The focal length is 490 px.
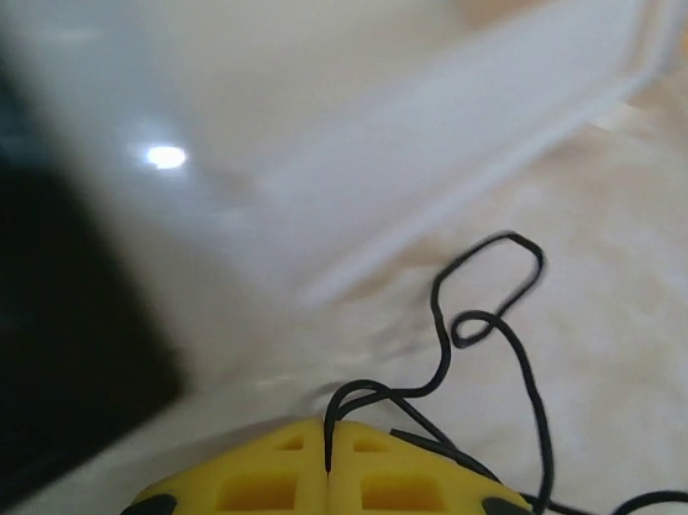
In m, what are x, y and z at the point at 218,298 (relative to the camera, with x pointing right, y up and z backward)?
(-0.026, -0.008, -0.097)

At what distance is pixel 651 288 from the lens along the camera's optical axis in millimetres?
134

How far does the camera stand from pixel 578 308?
12.5cm

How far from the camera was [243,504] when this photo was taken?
0.237 ft

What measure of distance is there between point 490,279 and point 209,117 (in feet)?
0.246

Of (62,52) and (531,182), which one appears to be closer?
(62,52)

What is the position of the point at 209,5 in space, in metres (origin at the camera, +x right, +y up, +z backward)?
(-0.031, 0.058, -0.111)

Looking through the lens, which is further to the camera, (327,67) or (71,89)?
(327,67)

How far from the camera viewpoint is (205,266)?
0.098 m

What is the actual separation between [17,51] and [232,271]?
0.062m

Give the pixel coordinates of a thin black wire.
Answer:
[489, 326]

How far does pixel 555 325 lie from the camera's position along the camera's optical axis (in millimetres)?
121

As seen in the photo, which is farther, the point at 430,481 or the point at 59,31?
the point at 59,31

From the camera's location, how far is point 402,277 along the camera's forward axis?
11.1 cm

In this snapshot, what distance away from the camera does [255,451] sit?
7.6 centimetres

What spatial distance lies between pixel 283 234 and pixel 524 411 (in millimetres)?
80

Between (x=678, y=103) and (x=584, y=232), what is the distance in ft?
0.211

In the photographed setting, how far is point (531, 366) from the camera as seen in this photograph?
116mm
